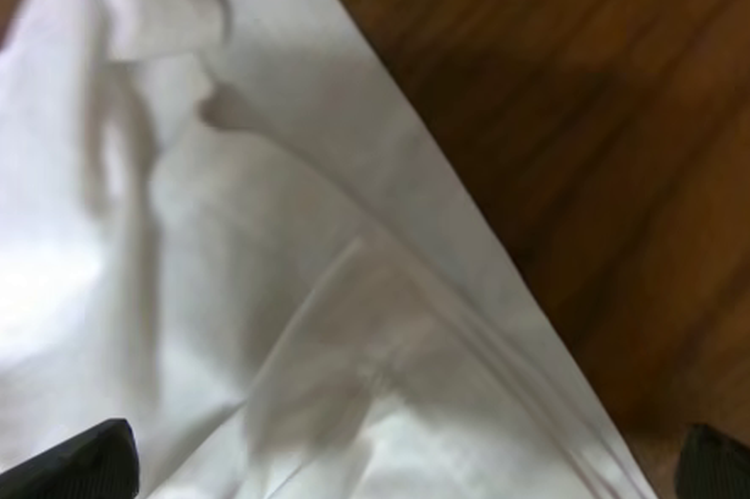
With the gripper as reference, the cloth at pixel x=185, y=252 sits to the left.
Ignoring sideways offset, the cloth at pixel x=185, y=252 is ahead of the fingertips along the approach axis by 7.1 cm.
